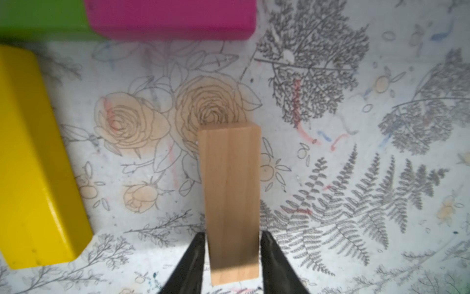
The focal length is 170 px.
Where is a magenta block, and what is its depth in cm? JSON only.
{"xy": [121, 19], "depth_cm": 5.8}
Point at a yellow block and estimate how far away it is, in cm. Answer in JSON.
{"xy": [46, 234], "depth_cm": 7.7}
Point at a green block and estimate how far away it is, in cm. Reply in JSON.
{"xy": [44, 16], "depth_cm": 5.5}
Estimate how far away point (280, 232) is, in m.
0.113
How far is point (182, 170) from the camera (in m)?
0.092
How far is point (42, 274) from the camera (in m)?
0.097
